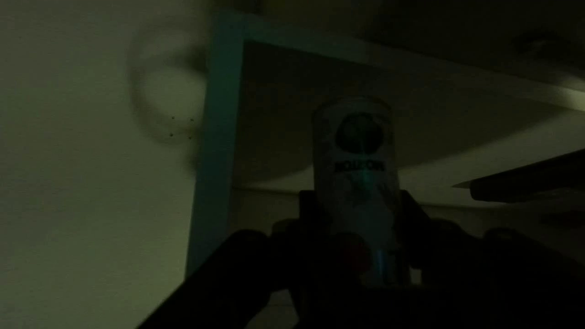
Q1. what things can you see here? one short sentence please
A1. it's very dark, but there's a pale printed cylinder between dark gripper fingers, a light-edged frame or box behind it, and a dark pointed shape on the right.

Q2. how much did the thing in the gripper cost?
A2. can't tell from the photo

Q3. Depth of point (x=105, y=221) minus depth of the spot at (x=354, y=141)? (Unit: mm)
A3. 382 mm.

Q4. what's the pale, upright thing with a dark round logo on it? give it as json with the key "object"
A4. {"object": "a cylindrical container, maybe a can"}

